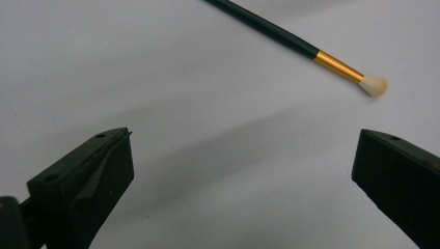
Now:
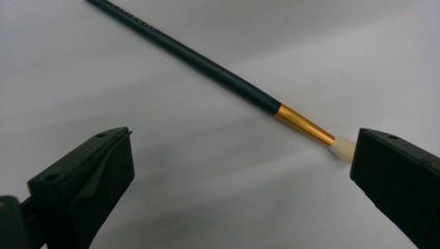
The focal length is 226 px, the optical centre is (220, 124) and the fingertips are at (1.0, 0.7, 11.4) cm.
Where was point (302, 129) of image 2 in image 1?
[336, 69]
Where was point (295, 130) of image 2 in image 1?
[329, 70]
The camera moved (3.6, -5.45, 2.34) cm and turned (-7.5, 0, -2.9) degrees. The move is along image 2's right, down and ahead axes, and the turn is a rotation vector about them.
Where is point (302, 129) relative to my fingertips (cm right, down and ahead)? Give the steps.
Same point in image 1: (336, 69)
Lens distortion: small
Without the rotation = (336, 69) rotated by (7.5, 0, 2.9) degrees = (344, 43)
Parallax in y = 43 - 129 = -86 px
Pixels from centre = 43 - 124 = -81 px
Depth = (focal length * move down - pixels from centre * move ahead) / parallax = (226 * (-5.45) - (-81) * 2.34) / (-86) = (-1231.7 - (-189.54)) / (-86) = -1042.16 / (-86) = 12.1 cm
Right of the camera = (x - centre x) * depth / focal length = (302 - 220) * 12.1 / 226 = 4.4 cm
Down from the camera = (y - centre y) * depth / focal length = (129 - 124) * 12.1 / 226 = 0.3 cm
Offset = (right, down, depth) - fingertips = (4.4, 0.3, 12.1) - (1.0, 0.7, 11.4) = (3.4, -0.4, 0.7) cm
Between the fingers? maybe
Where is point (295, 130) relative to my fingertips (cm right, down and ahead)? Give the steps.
Same point in image 1: (329, 70)
Lens distortion: small
Without the rotation = (329, 70) rotated by (7.5, 0, 2.9) degrees = (337, 43)
Parallax in y = 43 - 130 = -87 px
Pixels from centre = 43 - 124 = -81 px
Depth = (focal length * move down - pixels from centre * move ahead) / parallax = (226 * (-5.45) - (-81) * 2.34) / (-87) = (-1231.7 - (-189.54)) / (-87) = -1042.16 / (-87) = 12.0 cm
Right of the camera = (x - centre x) * depth / focal length = (295 - 220) * 12.0 / 226 = 4.0 cm
Down from the camera = (y - centre y) * depth / focal length = (130 - 124) * 12.0 / 226 = 0.3 cm
Offset = (right, down, depth) - fingertips = (4.0, 0.3, 12.0) - (1.0, 0.7, 11.4) = (3.0, -0.4, 0.6) cm
Between the fingers? maybe
